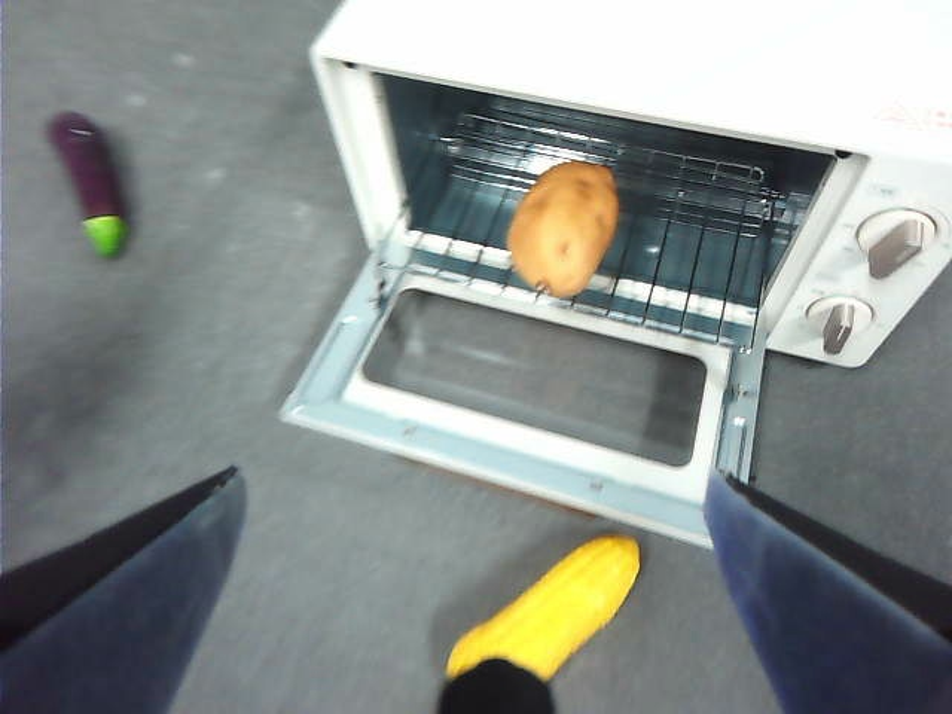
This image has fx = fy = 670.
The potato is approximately 2 inches in width.
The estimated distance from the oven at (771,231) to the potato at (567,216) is 7 inches.
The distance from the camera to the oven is 19 inches.
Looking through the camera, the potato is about 15 inches away.
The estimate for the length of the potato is 3 inches.
